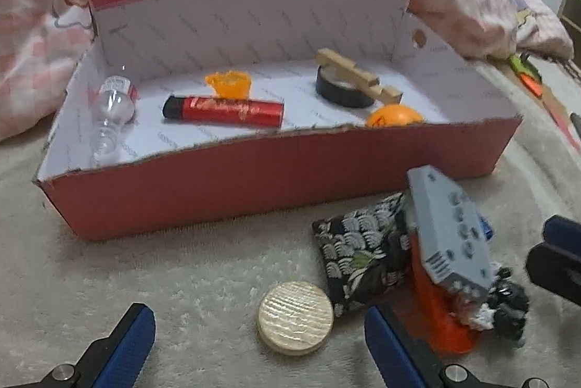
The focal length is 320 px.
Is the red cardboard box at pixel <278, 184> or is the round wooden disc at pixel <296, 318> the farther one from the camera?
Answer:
The red cardboard box
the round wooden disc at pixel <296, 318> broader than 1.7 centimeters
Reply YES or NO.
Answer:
YES
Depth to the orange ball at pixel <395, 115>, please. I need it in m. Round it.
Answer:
Around 0.16 meters
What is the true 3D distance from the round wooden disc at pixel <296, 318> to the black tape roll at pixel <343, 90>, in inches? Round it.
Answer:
Around 6 inches
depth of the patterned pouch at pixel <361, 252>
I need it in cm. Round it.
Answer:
Around 12 centimeters
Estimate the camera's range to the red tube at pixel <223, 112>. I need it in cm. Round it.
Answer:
Around 20 centimeters
